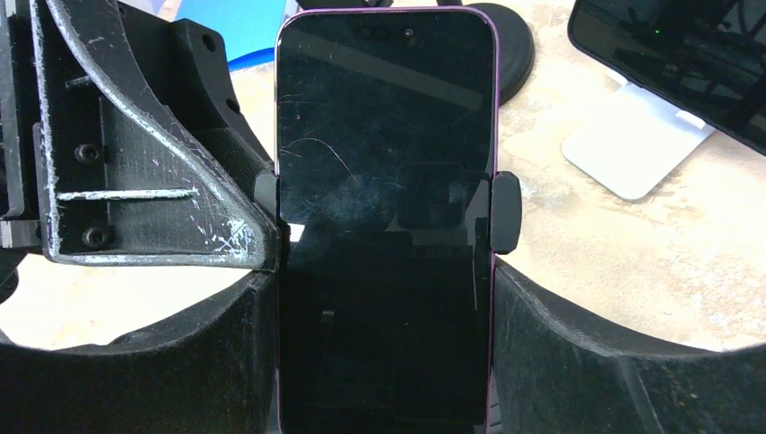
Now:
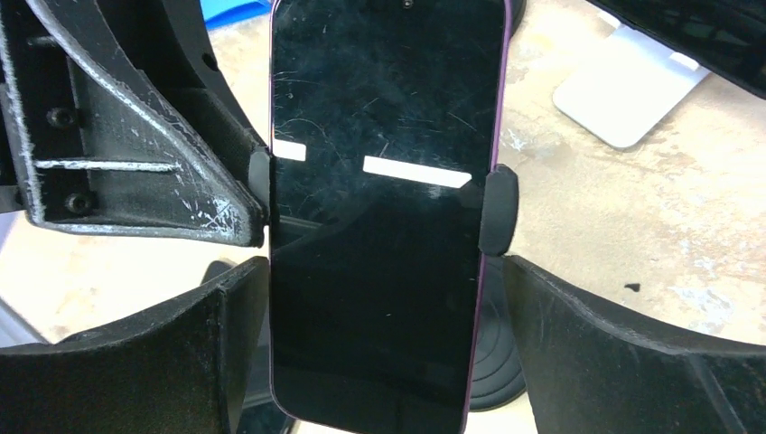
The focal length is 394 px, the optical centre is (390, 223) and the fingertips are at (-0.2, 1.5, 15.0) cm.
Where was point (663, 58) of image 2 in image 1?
[669, 116]
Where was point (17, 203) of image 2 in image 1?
[37, 238]
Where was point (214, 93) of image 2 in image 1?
[236, 131]
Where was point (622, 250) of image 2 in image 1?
[634, 303]
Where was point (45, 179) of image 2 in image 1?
[65, 211]
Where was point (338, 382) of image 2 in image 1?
out of view
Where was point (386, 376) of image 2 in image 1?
out of view
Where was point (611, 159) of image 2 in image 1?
[620, 210]
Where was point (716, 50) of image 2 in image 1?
[714, 104]
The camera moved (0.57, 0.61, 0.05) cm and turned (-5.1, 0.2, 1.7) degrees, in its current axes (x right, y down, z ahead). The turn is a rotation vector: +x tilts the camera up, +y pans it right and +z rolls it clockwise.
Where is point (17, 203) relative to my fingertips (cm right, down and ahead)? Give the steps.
In image 1: (37, 238)
Lens distortion: small
Corrected for the turn = (37, 238) rotated by (5.1, -0.2, -1.7) degrees = (35, 213)
Parallax in x = 35 − 17 = 18 px
Pixels from centre = 35 − 390 = -355 px
Depth = (focal length × move right − pixels from centre × move ahead) / parallax = (394 × 0.57 − (-355) × 0.05) / 18 = (224.58 − (-17.75)) / 18 = 242.33 / 18 = 13.5 cm
Right of the camera ≈ -13.0 cm
Down from the camera ≈ -0.7 cm
From the fingertips = (right, down, depth) − fingertips = (-13.0, -0.7, 13.5) − (-0.2, 1.5, 15.0) = (-12.8, -2.2, -1.5) cm
If I closed now, would that point be between the fingertips? no
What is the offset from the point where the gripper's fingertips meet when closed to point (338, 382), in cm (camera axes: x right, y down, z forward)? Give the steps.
In image 1: out of view, so can't triangulate
Estimated depth ≈ 13.4 cm
Right of the camera = (x − centre x) × depth / focal length = (338 − 390) × 13.4 / 394 = -1.8 cm
Down from the camera = (y − centre y) × depth / focal length = (382 − 223) × 13.4 / 394 = 5.4 cm
From the fingertips = (right, down, depth) − fingertips = (-1.8, 5.4, 13.4) − (-0.2, 1.5, 15.0) = (-1.6, 3.9, -1.6) cm
If I closed now, would that point be between the fingertips? maybe
